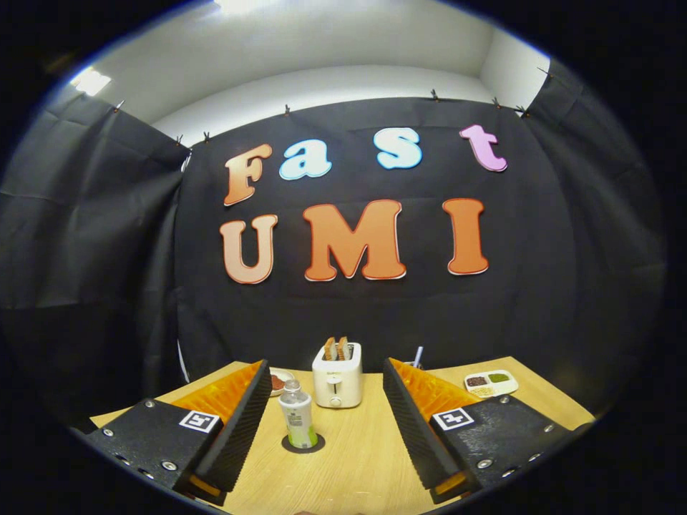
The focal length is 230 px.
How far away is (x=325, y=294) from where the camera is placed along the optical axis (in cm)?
75.2

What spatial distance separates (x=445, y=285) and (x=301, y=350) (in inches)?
21.58

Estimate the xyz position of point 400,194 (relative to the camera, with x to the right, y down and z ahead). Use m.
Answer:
(0.191, -0.243, 0.744)

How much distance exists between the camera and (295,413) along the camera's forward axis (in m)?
0.269

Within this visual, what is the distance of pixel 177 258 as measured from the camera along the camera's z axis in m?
0.947

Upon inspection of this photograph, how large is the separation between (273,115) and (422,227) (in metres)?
1.105

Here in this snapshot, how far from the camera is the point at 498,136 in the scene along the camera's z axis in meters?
0.698

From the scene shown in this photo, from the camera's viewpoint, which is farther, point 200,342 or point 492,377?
point 200,342

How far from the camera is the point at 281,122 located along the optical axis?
959 millimetres

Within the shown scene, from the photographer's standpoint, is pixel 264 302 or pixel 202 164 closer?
pixel 264 302

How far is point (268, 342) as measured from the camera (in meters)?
0.794

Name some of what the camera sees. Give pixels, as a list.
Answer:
- table [365,458]

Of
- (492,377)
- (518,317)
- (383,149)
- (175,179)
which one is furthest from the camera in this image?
(175,179)

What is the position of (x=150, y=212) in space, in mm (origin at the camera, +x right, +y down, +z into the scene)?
(-923, -264, 832)

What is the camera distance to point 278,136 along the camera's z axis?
3.068 feet

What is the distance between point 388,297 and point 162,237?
1074 mm

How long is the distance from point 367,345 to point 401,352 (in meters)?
0.116

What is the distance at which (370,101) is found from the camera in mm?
861
